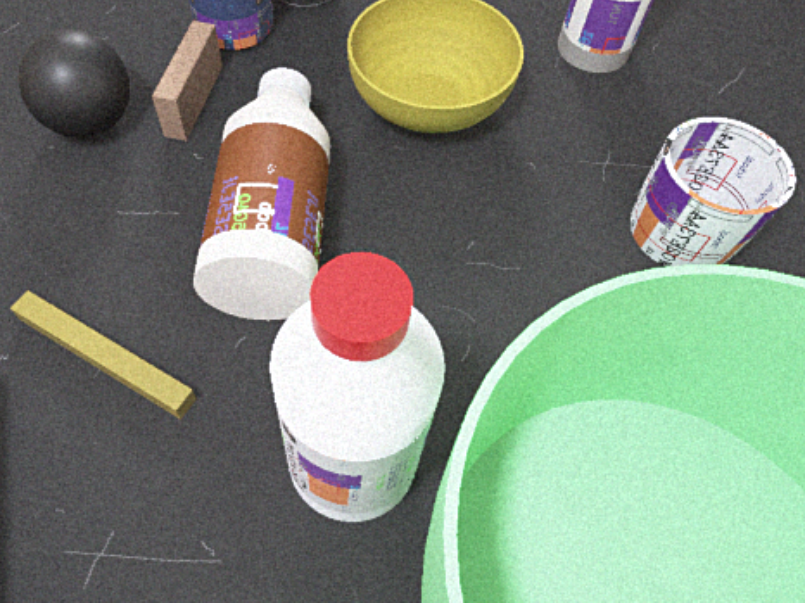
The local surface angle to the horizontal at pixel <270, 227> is 15°.
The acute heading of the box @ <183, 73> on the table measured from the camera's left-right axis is 79°.
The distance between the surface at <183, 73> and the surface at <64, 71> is 0.066 m.
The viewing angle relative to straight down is 30°.
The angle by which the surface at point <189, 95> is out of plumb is 1°.
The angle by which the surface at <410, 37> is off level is 50°.
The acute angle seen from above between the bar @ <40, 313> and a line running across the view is 29°.
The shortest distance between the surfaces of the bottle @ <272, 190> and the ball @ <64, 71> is 0.069 m.
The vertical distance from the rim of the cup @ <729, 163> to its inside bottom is 0.054 m.
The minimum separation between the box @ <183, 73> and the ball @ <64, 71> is 0.018 m.
